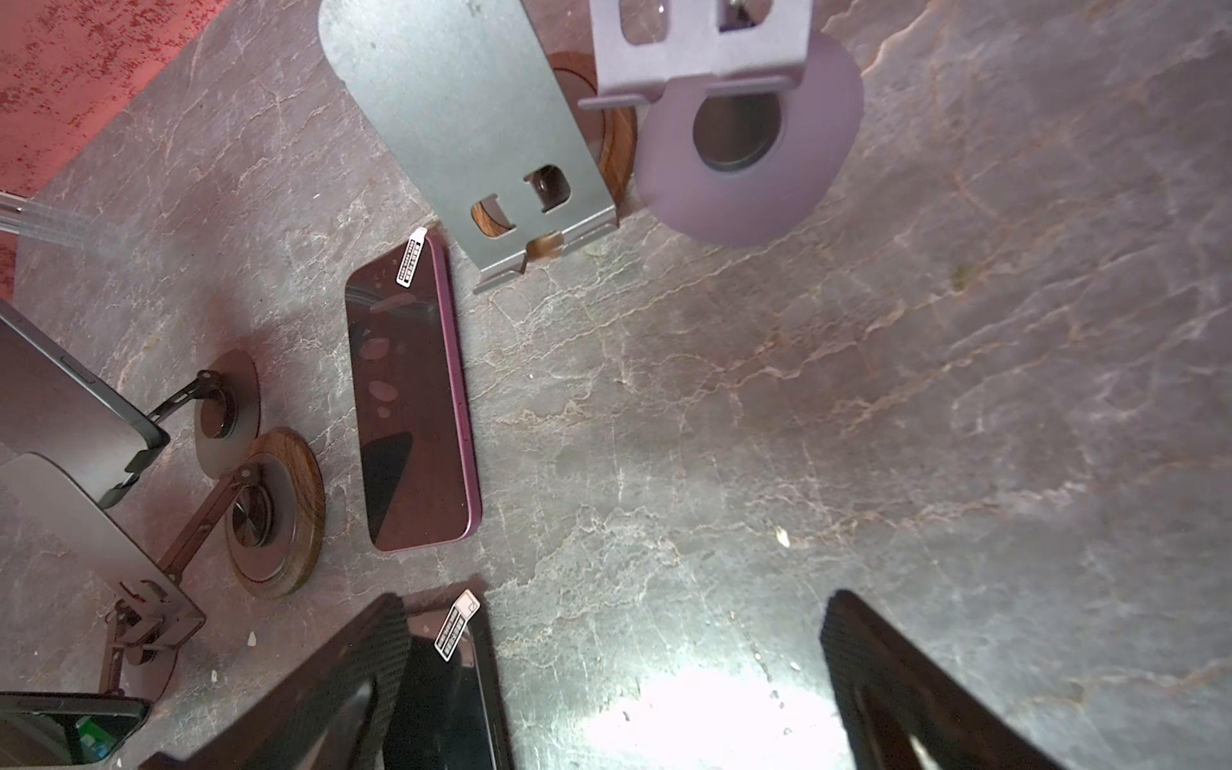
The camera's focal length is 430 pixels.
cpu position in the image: no cpu in this image
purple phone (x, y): (414,400)
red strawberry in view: false
